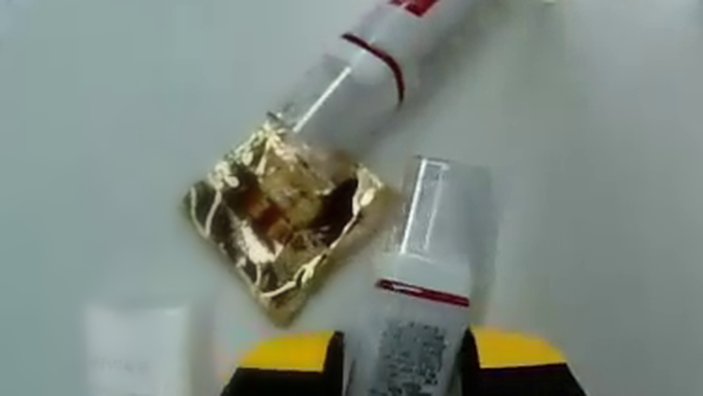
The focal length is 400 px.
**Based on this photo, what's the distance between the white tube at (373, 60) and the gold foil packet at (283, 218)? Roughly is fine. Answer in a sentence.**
The Euclidean distance from the white tube at (373, 60) to the gold foil packet at (283, 218) measures 64 mm.

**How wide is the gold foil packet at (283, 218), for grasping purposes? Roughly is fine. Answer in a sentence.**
To grasp the gold foil packet at (283, 218), the gripper must open about 58 mm.

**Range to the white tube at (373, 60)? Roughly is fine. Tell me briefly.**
The white tube at (373, 60) sits 132 mm from the camera.

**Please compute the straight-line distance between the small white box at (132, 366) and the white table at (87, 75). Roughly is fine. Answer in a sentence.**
The segment joining the small white box at (132, 366) and the white table at (87, 75) has a length of 160 mm.

